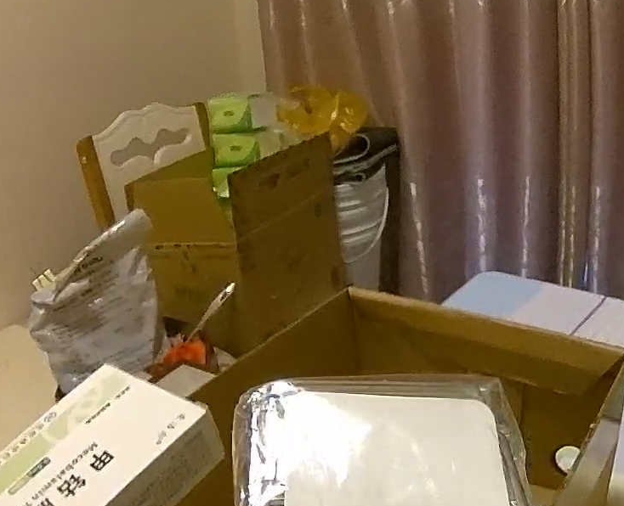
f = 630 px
**Question:** Need to know if the point at (92, 329) is further from the camera than the point at (360, 407). (yes/no)
**Answer:** Yes.

**Question:** Need depth of the point at (514, 253) from the camera. (Unit: metres)
**Answer:** 1.53 meters.

**Question:** What's the depth to the point at (525, 132)? (Unit: metres)
**Answer:** 1.41 meters.

**Question:** Along the viewing direction, how far away is the point at (593, 287)? (Unit: metres)
**Answer:** 1.46 meters.

